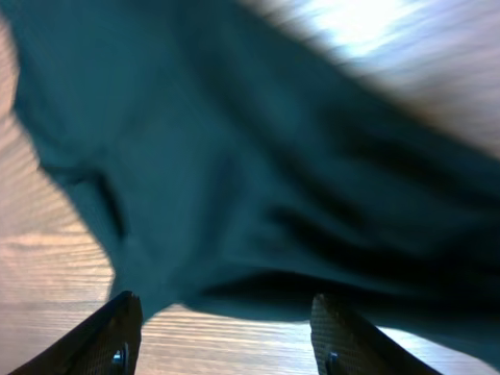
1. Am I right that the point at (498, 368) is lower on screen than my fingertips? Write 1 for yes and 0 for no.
1.
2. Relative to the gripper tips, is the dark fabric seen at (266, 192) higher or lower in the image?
In the image, the dark fabric seen at (266, 192) appears higher than the gripper tips.
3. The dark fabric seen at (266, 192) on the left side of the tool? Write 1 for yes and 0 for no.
0
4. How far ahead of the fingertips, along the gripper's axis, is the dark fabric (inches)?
That'd be 4.2 inches.
